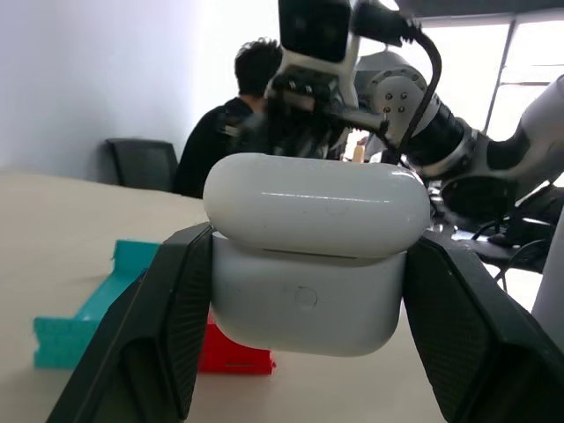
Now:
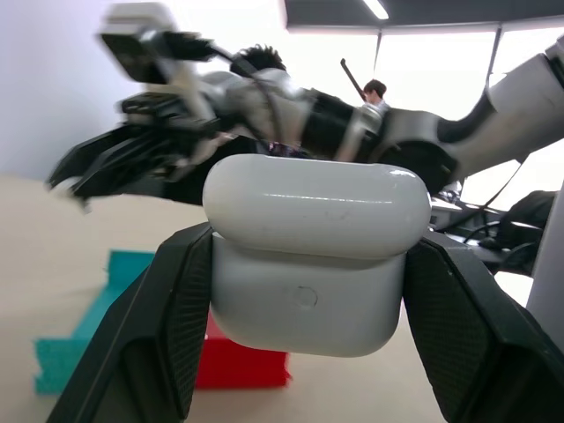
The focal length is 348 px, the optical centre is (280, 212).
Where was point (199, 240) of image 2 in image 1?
on the gripper
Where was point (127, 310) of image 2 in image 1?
on the gripper
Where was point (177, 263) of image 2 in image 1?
on the gripper
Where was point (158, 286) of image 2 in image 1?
on the gripper
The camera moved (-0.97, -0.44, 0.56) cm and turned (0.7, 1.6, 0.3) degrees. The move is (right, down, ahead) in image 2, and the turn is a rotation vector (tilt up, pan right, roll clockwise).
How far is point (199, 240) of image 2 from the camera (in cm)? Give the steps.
Match in image 1: it moves with the camera, so can't triangulate
Depth ≈ 8.3 cm
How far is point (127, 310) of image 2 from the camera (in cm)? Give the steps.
Match in image 1: it moves with the camera, so can't triangulate
Depth ≈ 6.4 cm
